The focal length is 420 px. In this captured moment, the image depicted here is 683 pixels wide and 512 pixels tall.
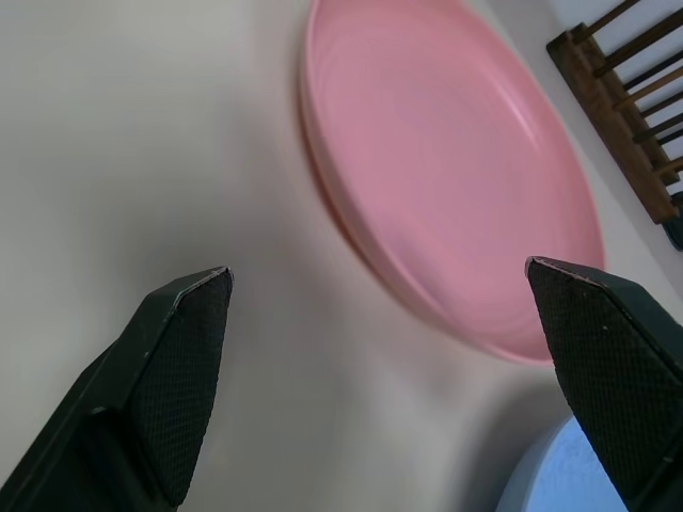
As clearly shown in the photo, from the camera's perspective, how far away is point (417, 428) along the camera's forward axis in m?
0.153

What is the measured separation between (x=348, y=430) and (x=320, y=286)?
0.048 meters

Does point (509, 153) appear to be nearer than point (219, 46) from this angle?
No

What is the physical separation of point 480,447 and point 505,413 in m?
0.024

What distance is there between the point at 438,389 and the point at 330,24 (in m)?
0.163

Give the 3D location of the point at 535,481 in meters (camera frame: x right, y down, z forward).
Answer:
(0.072, 0.082, 0.151)

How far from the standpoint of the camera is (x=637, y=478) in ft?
0.215

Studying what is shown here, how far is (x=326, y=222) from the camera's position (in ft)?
0.524

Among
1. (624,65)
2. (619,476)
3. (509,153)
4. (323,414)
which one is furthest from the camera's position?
(624,65)

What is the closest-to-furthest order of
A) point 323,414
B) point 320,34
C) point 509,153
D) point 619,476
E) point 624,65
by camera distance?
point 619,476 < point 323,414 < point 320,34 < point 509,153 < point 624,65

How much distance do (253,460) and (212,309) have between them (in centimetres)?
4.9

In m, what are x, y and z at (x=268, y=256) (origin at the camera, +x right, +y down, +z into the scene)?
(-0.022, 0.000, 0.139)

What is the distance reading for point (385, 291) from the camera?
166mm

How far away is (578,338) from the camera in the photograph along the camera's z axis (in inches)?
3.16

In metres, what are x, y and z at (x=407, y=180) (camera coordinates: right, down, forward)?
(0.033, -0.034, 0.191)

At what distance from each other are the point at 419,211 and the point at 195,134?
100 millimetres

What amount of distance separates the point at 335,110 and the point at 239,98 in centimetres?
4.2

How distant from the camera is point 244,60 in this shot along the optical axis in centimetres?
16.3

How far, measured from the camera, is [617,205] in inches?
15.23

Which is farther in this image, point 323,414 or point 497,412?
point 497,412

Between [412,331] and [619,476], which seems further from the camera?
[412,331]

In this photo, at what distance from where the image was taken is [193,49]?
0.494ft

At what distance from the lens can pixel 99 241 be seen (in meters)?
0.110
